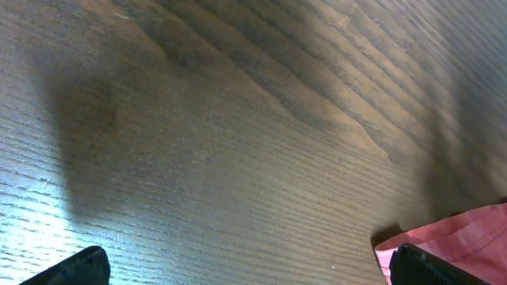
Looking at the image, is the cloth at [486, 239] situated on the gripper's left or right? right
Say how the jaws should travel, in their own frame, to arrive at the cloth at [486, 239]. right: 20.6 cm, then down: 10.8 cm, then forward: 13.0 cm
